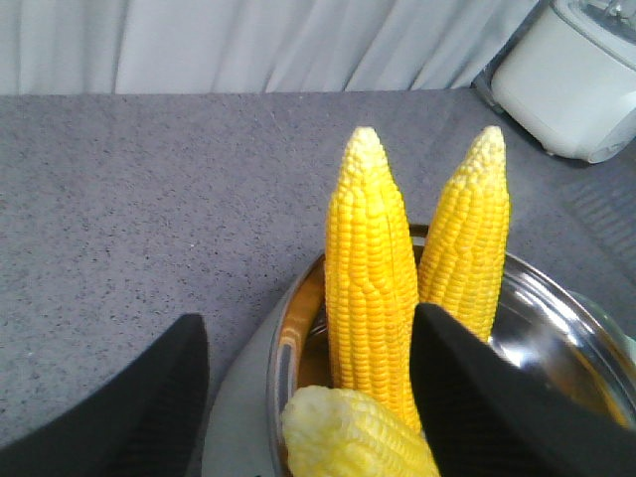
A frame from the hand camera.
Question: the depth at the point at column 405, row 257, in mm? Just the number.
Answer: 236

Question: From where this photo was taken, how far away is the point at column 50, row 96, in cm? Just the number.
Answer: 46.1

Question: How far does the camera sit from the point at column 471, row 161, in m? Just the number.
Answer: 0.274

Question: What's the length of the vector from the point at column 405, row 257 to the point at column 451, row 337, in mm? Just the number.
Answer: 139

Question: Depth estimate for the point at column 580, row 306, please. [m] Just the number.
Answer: 0.310

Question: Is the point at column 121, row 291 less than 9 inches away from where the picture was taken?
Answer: No

